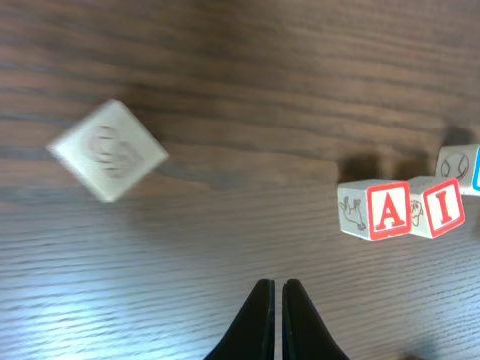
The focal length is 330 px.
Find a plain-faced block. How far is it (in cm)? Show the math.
Position in the image: (109, 150)
Edges: (81, 121), (136, 183)
Span in pixels = √((136 − 81)² + (183 − 121)²) = 83 px
True span ≈ 3.1 cm
Distance from the camera = focal length × true span ÷ span in pixels = 330 × 3.1 ÷ 83 = 12.3 cm
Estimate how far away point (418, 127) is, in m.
0.22
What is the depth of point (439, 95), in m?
0.23
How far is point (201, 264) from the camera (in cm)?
17.3
